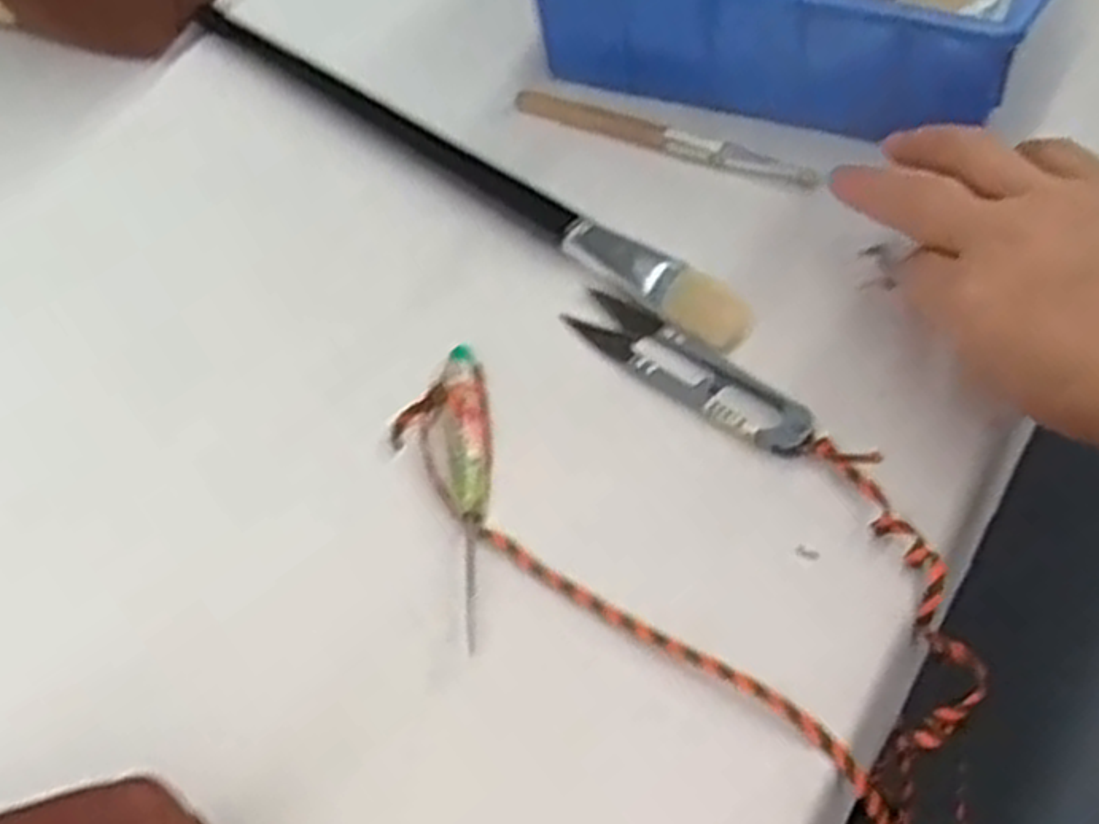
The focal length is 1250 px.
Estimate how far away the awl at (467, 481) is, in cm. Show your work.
Edges: (448, 356), (475, 651)
True span across the line of sight ≈ 9.5 cm
Span in pixels = √((475 - 448)² + (651 - 356)²) = 296 px
Distance = focal length × true span / span in pixels = 1250 × 9.5 / 296 = 40.1 cm
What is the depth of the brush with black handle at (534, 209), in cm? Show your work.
Edges: (198, 25), (751, 330)
True span across the line of sight ≈ 24.7 cm
Span in pixels = √((751 - 198)² + (330 - 25)²) = 632 px
Distance = focal length × true span / span in pixels = 1250 × 24.7 / 632 = 48.9 cm
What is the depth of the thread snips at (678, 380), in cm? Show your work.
Edges: (567, 314), (801, 456)
True span across the line of sight ≈ 9.2 cm
Span in pixels = √((801 - 567)² + (456 - 314)²) = 274 px
Distance = focal length × true span / span in pixels = 1250 × 9.2 / 274 = 42.0 cm
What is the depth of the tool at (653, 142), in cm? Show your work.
Edges: (517, 95), (821, 185)
True span across the line of sight ≈ 12.4 cm
Span in pixels = √((821 - 517)² + (185 - 95)²) = 317 px
Distance = focal length × true span / span in pixels = 1250 × 12.4 / 317 = 48.9 cm
